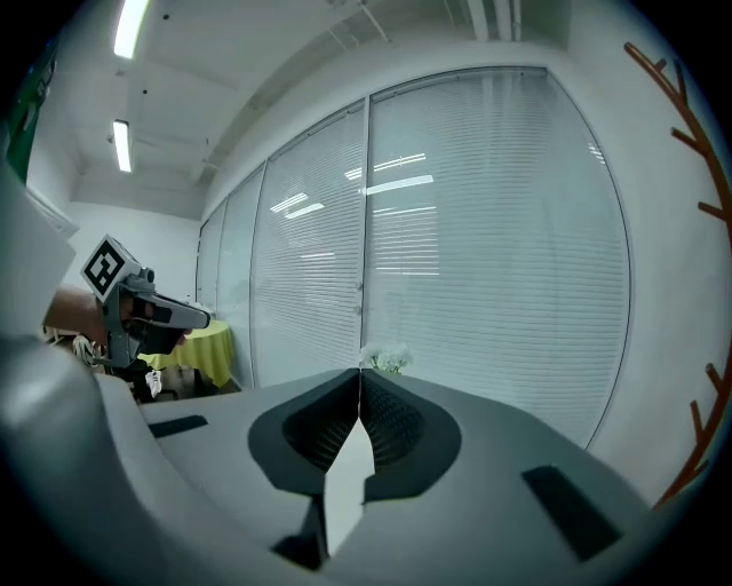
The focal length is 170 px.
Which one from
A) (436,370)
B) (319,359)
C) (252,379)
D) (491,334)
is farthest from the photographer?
(252,379)

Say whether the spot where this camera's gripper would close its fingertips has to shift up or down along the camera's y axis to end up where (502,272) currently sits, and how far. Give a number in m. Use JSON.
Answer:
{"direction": "up", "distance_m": 0.104}

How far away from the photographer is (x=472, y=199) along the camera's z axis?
548mm

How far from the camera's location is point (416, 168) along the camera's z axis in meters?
0.658

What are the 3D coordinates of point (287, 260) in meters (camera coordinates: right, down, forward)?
(-0.502, -0.179, 1.062)

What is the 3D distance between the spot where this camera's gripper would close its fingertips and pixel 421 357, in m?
0.618

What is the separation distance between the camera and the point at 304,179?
102.2 cm

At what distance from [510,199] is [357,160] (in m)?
0.755

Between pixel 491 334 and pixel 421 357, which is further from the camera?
pixel 421 357

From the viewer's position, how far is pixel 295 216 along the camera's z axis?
104.2 cm

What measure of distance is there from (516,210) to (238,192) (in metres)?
2.589

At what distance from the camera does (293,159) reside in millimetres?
1120

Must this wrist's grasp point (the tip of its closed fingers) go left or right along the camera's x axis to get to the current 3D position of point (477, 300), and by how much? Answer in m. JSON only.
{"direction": "right", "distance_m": 0.401}

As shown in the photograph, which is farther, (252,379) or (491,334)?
(252,379)

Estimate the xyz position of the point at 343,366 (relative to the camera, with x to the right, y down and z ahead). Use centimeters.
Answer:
(-10.7, 39.7, 82.1)

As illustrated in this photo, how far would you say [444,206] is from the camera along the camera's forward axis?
1.985ft

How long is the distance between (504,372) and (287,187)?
1.628 metres

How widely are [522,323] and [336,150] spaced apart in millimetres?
1268

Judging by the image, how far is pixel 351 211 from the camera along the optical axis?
81.5 cm

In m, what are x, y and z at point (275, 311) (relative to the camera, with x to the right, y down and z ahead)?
(-0.630, 0.168, 1.127)

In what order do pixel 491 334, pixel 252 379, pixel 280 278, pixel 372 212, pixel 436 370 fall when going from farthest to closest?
pixel 252 379 > pixel 280 278 > pixel 372 212 > pixel 436 370 > pixel 491 334

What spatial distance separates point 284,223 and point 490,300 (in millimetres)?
1252

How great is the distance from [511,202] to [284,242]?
48.83 inches

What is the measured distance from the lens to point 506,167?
1.552ft

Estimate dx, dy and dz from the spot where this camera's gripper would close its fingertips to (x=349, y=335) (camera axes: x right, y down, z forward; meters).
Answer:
(-0.067, 0.176, 0.698)

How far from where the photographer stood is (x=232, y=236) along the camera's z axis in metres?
1.642

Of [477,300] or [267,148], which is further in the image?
[267,148]
